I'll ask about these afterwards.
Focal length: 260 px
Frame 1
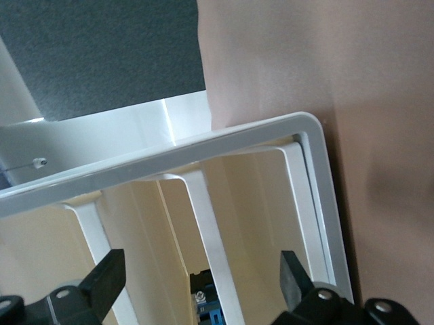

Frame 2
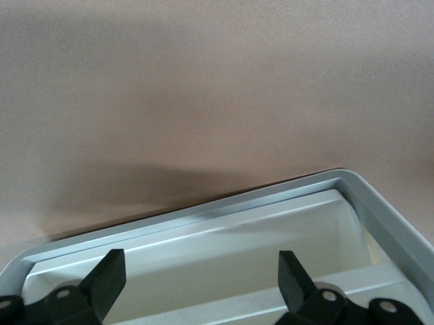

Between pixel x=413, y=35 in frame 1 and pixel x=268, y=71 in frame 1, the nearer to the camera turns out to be pixel x=413, y=35 in frame 1.
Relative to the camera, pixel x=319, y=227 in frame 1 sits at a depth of eighteen centimetres.
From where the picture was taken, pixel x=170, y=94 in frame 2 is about seventeen centimetres away.
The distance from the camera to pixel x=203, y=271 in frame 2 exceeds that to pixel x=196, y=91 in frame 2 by five centimetres.
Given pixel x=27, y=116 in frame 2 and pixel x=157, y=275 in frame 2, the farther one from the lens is pixel x=157, y=275 in frame 2.
